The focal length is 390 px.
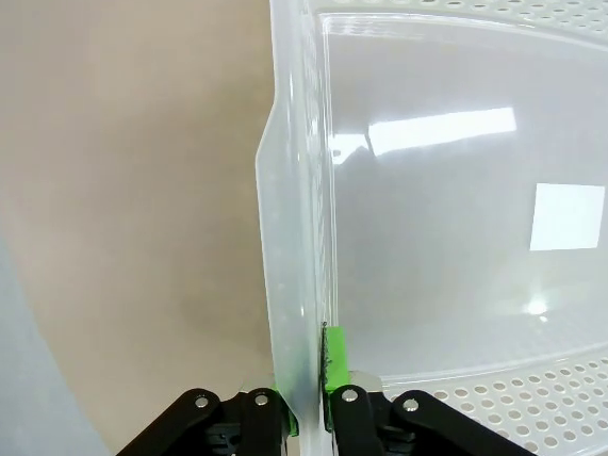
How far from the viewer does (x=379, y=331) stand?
191mm

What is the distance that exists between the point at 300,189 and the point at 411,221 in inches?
3.74

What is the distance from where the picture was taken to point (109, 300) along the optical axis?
190 millimetres

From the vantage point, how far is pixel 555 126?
0.158 metres

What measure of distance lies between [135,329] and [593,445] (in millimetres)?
257

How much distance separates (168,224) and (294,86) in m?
0.112

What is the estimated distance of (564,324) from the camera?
190mm

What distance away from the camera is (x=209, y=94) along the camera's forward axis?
0.162 m

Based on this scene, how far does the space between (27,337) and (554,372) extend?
335 mm

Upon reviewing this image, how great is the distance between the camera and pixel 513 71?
0.153 m

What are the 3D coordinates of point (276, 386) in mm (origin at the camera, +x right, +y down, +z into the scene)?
(-8, 44, 102)

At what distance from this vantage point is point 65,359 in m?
0.203

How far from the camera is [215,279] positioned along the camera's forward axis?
184 millimetres

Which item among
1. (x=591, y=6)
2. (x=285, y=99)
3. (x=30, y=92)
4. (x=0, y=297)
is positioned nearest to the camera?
(x=285, y=99)

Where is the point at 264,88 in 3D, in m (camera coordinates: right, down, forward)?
(-0.017, -0.061, 0.161)

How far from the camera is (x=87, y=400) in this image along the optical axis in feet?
0.693

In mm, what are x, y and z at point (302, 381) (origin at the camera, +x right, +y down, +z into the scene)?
(0, 44, 104)

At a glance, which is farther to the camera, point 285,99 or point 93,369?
point 93,369

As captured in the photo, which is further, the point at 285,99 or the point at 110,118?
the point at 110,118

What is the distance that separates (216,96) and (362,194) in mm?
79

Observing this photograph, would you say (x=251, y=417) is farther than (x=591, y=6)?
No

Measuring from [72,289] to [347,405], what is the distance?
0.172 metres

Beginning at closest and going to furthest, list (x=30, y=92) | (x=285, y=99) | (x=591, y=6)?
(x=285, y=99) < (x=591, y=6) < (x=30, y=92)
